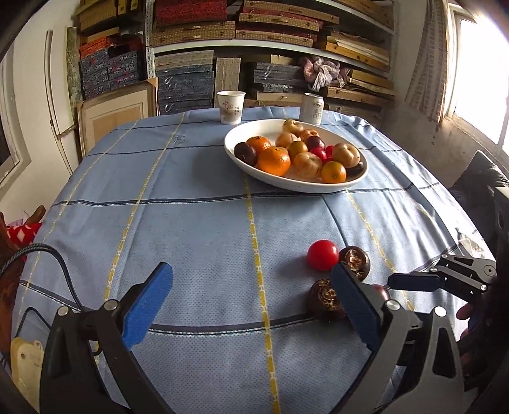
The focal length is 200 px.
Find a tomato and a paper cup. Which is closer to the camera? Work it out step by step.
Tomato: pixel (322, 253), depth ≈ 17.4 cm
Paper cup: pixel (230, 101), depth ≈ 42.7 cm
Depths: 17.4 < 42.7
Answer: tomato
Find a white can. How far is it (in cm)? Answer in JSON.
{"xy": [311, 107], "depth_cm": 46.5}
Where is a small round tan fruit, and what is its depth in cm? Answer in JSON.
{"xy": [345, 154], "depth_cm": 25.3}
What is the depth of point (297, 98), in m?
1.230
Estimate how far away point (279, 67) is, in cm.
107.9
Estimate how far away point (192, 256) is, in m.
0.192
